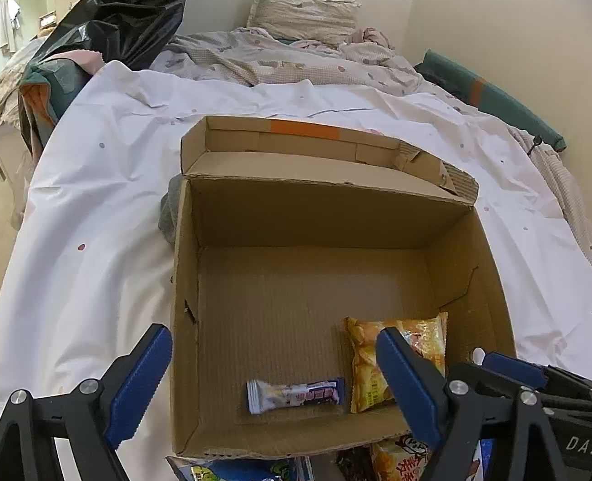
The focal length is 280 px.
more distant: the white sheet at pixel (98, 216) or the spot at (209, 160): the white sheet at pixel (98, 216)
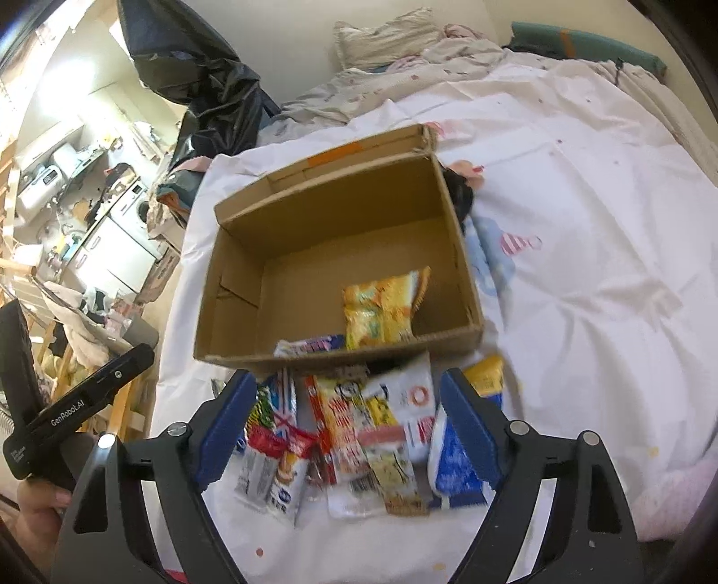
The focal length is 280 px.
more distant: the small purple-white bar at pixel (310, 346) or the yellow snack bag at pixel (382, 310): the small purple-white bar
